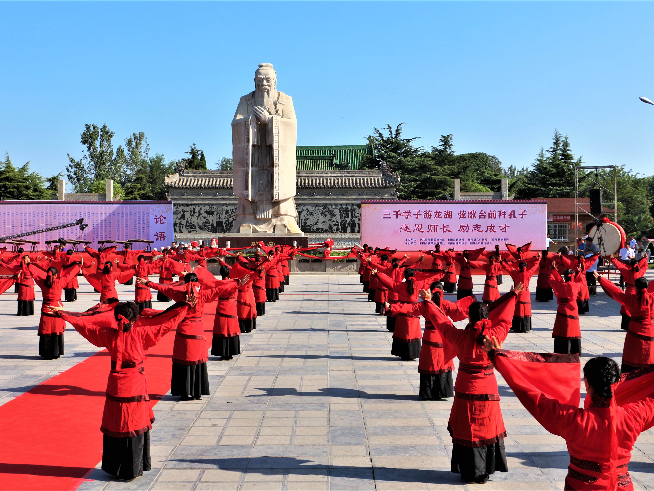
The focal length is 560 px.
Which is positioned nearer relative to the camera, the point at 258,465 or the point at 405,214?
the point at 258,465

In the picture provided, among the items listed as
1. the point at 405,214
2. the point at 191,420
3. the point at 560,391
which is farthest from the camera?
the point at 405,214

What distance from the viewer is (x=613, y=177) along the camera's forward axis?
47.1m

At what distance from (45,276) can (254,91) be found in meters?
13.4

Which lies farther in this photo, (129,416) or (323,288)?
(323,288)

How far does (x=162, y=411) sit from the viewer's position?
622 centimetres

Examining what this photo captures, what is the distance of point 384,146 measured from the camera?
1439 inches

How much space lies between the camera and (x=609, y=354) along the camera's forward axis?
884 centimetres

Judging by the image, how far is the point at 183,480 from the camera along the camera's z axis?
14.6ft

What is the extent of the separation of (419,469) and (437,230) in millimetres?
19905

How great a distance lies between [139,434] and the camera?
177 inches

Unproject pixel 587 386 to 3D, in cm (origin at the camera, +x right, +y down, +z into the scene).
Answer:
(139, 76, 298)

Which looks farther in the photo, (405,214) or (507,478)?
(405,214)

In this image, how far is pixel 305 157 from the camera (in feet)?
133

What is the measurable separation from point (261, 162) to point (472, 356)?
17.2 metres

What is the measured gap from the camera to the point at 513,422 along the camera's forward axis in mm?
5818

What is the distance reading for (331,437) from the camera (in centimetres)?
540

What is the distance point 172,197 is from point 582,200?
21976mm

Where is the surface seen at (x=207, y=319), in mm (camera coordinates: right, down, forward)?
(-2541, 1576, 11859)

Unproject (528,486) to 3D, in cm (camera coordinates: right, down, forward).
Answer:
(155, 186, 430)

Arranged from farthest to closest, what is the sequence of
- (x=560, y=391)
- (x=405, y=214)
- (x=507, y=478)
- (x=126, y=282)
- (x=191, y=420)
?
(x=405, y=214)
(x=126, y=282)
(x=191, y=420)
(x=507, y=478)
(x=560, y=391)

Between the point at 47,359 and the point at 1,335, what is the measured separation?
2.64m

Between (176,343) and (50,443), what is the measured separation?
1.81 m
